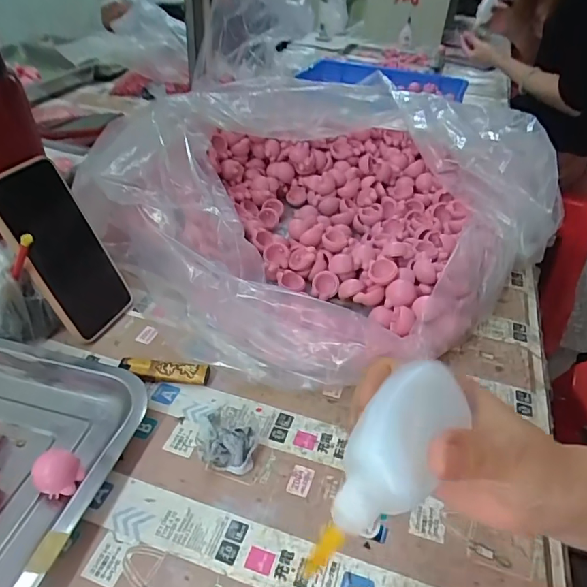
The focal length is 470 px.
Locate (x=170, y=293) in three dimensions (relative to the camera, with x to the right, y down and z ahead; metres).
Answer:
(-0.112, 0.000, 0.429)

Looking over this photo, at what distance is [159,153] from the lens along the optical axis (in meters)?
0.466

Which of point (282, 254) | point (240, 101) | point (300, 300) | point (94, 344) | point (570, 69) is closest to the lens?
point (300, 300)

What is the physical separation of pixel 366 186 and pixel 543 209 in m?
0.226

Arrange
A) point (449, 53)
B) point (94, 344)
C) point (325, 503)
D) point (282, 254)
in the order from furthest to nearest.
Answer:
point (449, 53)
point (282, 254)
point (94, 344)
point (325, 503)

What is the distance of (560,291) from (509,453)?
1.166m

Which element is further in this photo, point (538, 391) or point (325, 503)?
point (538, 391)

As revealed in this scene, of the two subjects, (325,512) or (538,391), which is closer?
(325,512)

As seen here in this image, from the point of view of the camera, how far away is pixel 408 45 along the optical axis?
1.417 metres

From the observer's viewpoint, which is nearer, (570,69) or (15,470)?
(15,470)

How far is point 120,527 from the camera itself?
0.317 m

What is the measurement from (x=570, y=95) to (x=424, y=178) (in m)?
0.614

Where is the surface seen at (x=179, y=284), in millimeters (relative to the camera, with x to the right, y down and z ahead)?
(-101, -8, 415)

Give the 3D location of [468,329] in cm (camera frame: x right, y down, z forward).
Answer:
(17.2, 3.5, 45.9)

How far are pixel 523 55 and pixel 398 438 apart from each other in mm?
1421

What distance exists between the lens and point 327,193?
642 millimetres

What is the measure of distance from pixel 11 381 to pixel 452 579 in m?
0.376

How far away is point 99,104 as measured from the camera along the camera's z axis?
944 mm

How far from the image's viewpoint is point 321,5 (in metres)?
1.723

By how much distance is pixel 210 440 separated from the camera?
348 mm

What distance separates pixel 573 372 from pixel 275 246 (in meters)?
0.597

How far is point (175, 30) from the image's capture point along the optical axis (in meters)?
0.938

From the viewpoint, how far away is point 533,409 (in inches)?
16.01
